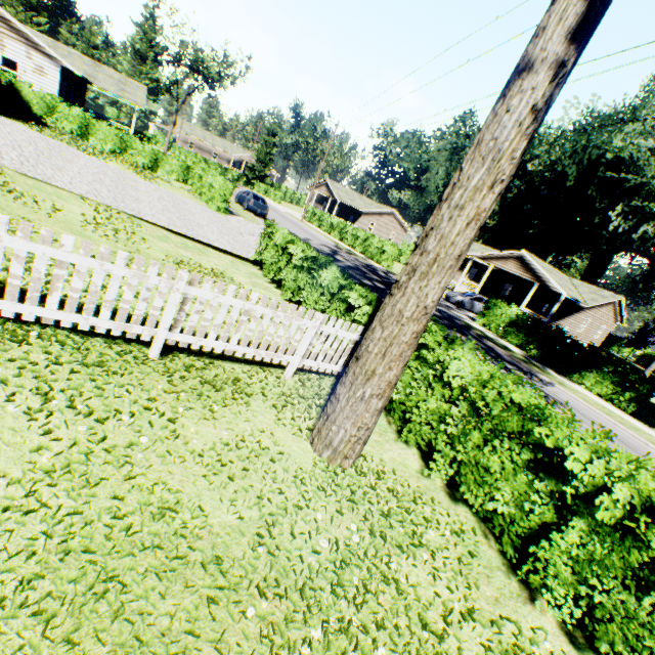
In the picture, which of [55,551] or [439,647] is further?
[439,647]

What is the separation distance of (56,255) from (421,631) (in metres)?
5.75

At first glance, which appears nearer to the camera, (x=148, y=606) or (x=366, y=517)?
(x=148, y=606)

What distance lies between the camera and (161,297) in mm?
4727

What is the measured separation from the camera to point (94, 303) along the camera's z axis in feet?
14.4

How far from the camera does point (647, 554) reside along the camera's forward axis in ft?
11.2

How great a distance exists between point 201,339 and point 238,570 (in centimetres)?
329

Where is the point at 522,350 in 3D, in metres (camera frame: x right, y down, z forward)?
(12.78, 1.51, 21.47)

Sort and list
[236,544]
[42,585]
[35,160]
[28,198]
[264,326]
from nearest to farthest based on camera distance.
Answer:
[42,585], [236,544], [264,326], [28,198], [35,160]

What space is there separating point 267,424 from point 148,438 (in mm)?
1711

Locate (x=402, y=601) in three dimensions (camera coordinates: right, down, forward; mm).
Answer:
(799, 2909, 3480)

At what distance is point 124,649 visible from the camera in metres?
2.22

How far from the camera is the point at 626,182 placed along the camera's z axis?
37.5 metres

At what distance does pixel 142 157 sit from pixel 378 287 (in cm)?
2148

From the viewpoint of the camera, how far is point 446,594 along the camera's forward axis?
148 inches

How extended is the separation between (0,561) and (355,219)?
54492 millimetres

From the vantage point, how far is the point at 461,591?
388 cm

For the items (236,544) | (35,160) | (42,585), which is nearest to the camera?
(42,585)

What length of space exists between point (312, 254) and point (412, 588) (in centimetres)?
840

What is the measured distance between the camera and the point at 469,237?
12.8 feet

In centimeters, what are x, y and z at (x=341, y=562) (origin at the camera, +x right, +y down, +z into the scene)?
(15, 251, 351)

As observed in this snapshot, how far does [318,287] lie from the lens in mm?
9328

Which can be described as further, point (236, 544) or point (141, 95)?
point (141, 95)
